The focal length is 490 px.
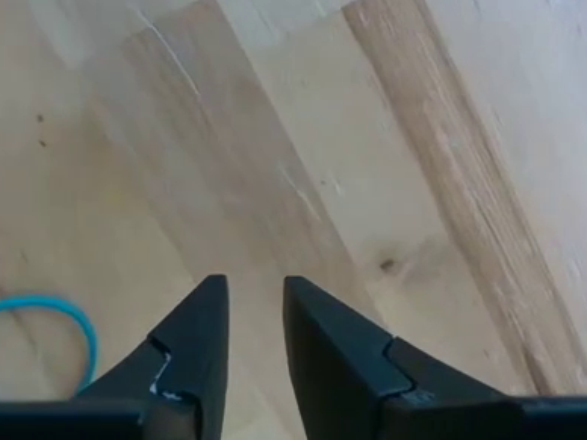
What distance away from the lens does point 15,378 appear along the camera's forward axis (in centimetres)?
12.4

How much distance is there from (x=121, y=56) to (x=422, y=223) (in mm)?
101

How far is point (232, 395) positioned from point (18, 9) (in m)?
0.121

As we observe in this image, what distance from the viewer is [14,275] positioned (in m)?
0.121

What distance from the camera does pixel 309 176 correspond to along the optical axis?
0.145 meters

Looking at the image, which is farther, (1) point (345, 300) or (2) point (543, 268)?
(2) point (543, 268)

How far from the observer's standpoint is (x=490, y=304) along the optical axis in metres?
0.172

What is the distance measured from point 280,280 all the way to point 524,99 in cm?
9.5

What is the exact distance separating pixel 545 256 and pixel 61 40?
0.537ft

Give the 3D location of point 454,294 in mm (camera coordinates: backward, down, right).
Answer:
(-167, 24, 51)

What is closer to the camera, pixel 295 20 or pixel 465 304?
pixel 295 20

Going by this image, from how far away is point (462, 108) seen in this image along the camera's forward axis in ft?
0.519

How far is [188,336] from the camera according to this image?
0.073 meters

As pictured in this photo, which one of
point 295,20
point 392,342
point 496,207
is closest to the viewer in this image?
point 392,342

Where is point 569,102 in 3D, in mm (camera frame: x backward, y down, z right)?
(-171, -38, 87)

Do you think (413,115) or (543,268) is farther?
(543,268)

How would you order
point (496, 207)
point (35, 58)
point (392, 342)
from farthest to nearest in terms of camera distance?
point (496, 207) > point (35, 58) > point (392, 342)

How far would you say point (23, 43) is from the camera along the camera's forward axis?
0.114m

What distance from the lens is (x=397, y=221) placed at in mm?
156

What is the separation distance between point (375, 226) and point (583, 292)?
83mm

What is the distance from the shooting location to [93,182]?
0.408ft

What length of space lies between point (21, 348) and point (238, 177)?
76mm

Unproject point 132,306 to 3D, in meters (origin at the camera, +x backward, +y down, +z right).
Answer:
(-0.132, 0.024, -0.045)
